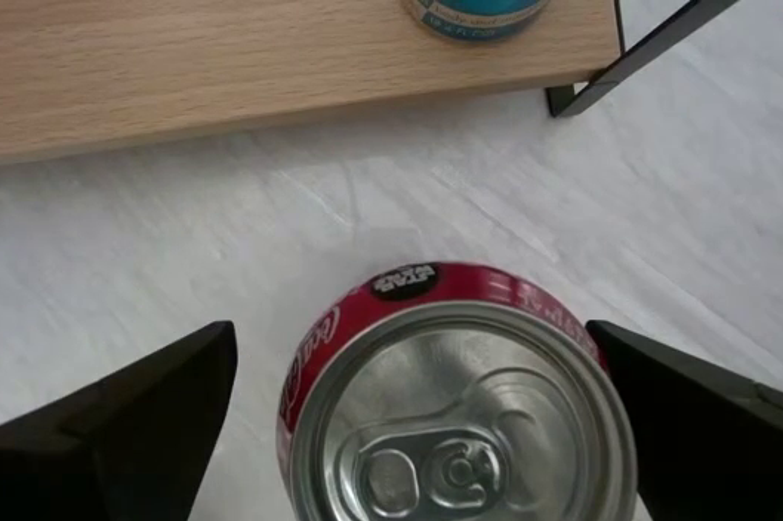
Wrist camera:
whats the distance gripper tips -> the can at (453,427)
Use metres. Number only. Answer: 0.029
